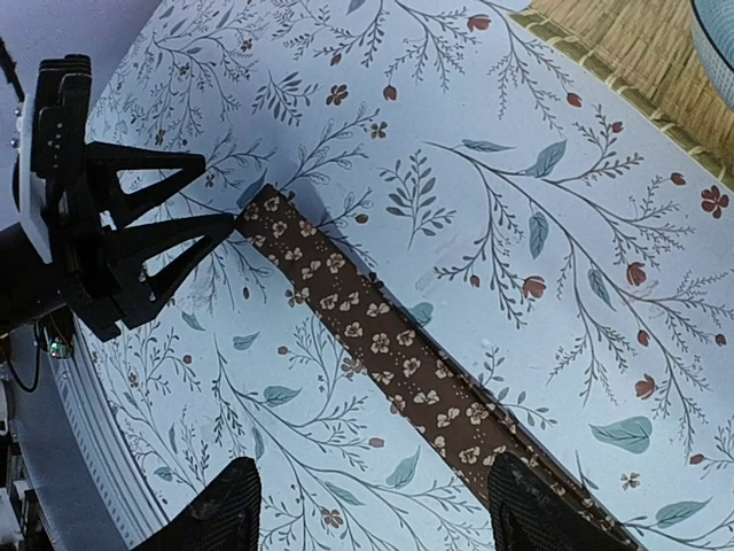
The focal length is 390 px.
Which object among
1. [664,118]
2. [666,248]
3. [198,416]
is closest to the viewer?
[664,118]

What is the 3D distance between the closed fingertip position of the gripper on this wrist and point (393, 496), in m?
0.134

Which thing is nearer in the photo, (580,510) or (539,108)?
(580,510)

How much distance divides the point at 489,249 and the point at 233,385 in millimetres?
195

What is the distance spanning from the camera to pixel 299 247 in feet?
0.766

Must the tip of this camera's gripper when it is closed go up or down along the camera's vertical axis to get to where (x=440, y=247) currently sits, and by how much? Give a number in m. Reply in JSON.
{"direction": "up", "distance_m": 0.066}

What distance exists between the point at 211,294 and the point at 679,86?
1.075 ft

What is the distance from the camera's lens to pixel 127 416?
0.324 meters

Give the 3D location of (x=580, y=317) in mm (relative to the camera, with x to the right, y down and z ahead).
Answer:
(103, 22, 170)

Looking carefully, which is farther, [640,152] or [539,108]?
[539,108]

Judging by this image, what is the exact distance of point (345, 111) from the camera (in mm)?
240

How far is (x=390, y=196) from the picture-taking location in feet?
0.723

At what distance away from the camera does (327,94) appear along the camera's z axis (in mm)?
248

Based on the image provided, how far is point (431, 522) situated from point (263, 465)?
0.401 feet

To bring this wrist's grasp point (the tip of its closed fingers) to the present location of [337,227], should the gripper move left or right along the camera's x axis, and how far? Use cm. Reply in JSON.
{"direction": "left", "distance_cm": 2.0}

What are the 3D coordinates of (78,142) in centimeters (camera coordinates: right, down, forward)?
(-11.8, -5.3, 12.3)

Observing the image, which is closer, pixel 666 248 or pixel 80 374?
pixel 666 248

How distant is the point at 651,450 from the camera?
14.5cm

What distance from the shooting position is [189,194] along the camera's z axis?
11.85 inches

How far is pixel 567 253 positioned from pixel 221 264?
0.228 metres

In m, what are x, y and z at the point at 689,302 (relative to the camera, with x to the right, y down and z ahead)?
(0.156, 0.015, 0.146)

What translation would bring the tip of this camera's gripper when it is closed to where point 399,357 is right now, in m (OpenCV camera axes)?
(0.015, -0.008, 0.109)

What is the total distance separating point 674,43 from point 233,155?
1.010ft

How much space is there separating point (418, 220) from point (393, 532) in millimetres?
185

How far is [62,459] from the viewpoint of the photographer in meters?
0.412

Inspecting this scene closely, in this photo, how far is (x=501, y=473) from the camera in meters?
0.085

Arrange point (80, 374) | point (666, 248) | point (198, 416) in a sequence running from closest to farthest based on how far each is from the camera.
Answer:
point (666, 248) → point (198, 416) → point (80, 374)
